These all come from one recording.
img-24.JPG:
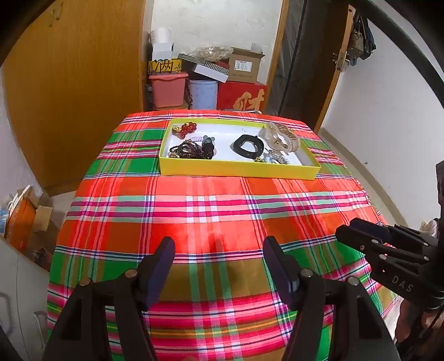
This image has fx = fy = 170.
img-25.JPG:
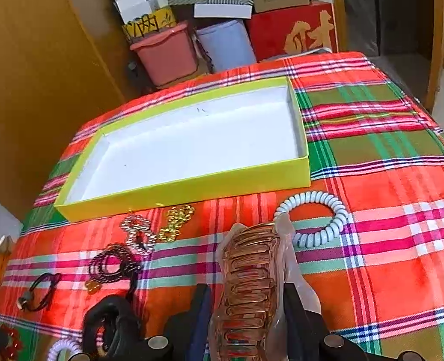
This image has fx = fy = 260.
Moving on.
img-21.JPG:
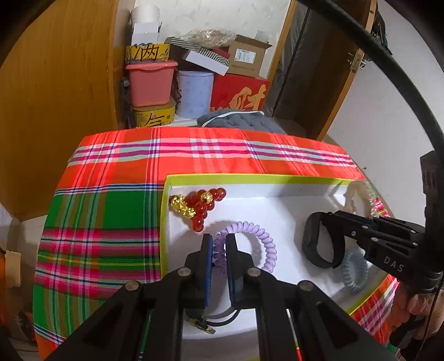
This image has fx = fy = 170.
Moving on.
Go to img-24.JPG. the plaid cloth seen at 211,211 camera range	22.2 cm
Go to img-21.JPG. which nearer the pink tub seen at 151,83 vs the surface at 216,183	The surface at 216,183
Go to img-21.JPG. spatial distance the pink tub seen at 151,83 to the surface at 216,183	66.7 cm
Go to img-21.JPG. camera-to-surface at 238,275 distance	7.9 cm
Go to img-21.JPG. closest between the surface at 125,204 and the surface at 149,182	The surface at 125,204
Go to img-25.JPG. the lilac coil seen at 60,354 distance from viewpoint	16.9 cm
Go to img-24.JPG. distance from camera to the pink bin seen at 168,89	79.0 cm
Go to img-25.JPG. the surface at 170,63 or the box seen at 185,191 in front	The box seen at 185,191
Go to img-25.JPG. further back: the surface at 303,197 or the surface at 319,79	The surface at 319,79
